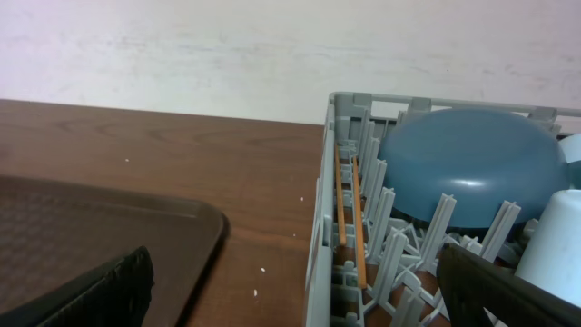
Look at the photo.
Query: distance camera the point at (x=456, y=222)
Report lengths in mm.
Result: approximately 282 millimeters
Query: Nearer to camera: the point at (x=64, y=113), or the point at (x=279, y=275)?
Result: the point at (x=279, y=275)
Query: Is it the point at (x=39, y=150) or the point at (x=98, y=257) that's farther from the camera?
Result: the point at (x=39, y=150)
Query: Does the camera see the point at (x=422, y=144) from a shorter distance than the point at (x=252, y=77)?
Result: yes
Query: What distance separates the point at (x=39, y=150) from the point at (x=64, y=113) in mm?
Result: approximately 173 millimeters
